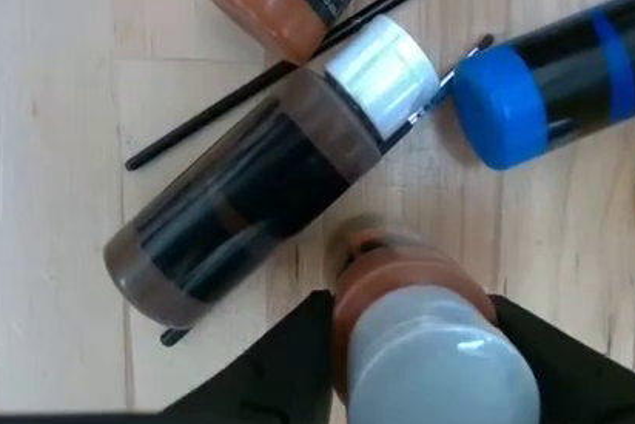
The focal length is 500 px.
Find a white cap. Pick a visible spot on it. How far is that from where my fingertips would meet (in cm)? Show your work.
Where the fingertips would meet: at (409, 313), depth ≈ 10.9 cm
White cap: at (383, 70), depth ≈ 12.7 cm
Ahead = object depth - fingertip depth = 12.7 - 10.9 = 1.8 cm
Right of the fingertips ≈ -0.5 cm
Down from the fingertips ≈ -5.9 cm
Distance = √(ahead² + right² + down²) = √(1.8² + (-0.5)² + (-5.9)²) = 6.2 cm
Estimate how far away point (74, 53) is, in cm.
14.7
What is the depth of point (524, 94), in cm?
12.9
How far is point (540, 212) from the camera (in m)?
0.17
